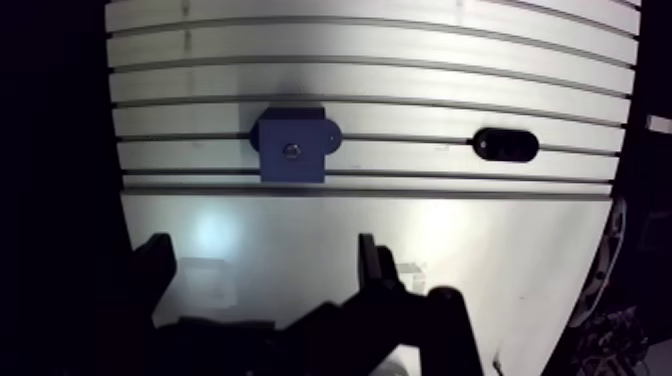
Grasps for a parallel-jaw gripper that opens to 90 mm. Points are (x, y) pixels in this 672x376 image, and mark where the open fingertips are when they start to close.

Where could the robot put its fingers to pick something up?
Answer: [[511, 174], [517, 117]]

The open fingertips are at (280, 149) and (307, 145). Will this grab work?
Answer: No

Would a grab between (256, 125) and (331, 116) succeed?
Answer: Yes

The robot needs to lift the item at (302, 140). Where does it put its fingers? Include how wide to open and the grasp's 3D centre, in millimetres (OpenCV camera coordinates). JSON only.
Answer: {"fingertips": [[256, 143], [331, 144]], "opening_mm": 90, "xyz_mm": [-46, -66, 454]}

